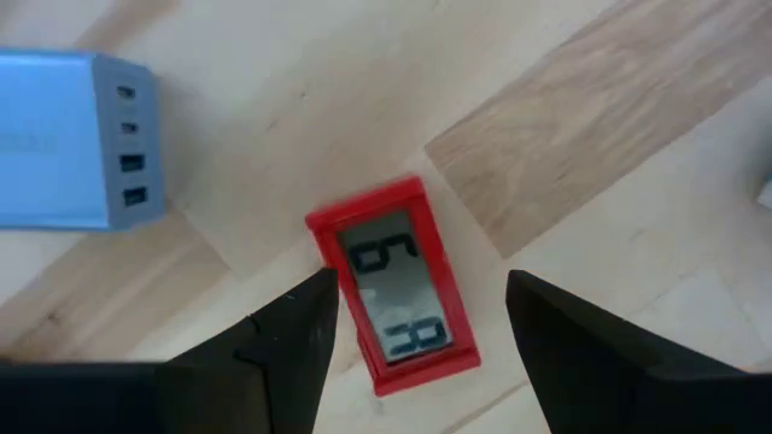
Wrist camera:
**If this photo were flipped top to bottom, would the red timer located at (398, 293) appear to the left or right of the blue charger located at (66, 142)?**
right

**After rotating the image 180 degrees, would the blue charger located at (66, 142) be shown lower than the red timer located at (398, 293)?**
yes

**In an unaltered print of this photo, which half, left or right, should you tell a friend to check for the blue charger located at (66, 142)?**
left

